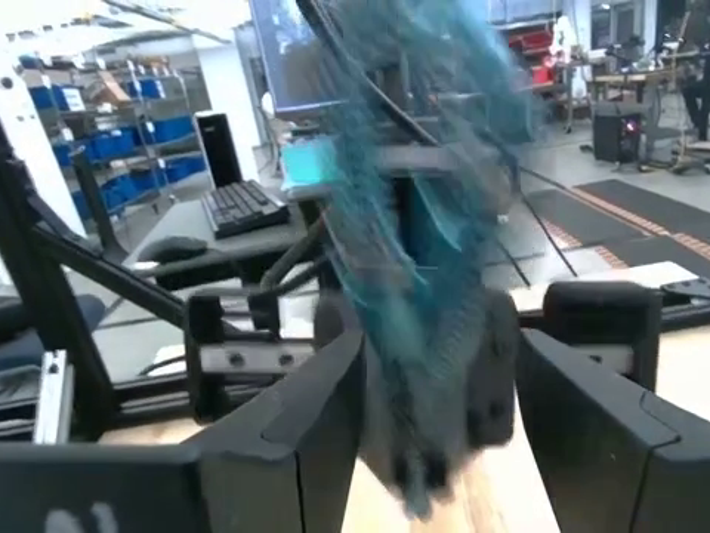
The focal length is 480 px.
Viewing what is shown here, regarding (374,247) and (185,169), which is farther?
(185,169)

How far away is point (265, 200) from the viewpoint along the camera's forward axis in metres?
1.070

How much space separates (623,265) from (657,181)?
1.757 metres

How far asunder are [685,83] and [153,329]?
4.547m

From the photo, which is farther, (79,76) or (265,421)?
(79,76)

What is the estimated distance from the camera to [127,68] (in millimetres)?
4669

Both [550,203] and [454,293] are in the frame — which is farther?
[550,203]

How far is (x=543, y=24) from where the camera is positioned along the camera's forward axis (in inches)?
183.51

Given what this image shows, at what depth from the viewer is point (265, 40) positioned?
1121mm

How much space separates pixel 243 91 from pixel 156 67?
809 millimetres

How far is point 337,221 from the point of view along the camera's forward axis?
114 mm

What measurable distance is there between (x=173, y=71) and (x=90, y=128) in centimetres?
92.0

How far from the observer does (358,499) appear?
0.395 m

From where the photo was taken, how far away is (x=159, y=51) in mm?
4668

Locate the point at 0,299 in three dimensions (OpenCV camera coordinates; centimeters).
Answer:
(-114.3, 10.8, 165.3)

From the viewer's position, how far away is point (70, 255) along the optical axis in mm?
485

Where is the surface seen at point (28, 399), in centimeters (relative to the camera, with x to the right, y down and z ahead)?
(-38.7, 15.8, 60.5)

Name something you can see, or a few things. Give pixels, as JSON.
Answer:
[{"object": "cable", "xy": [410, 122]}]
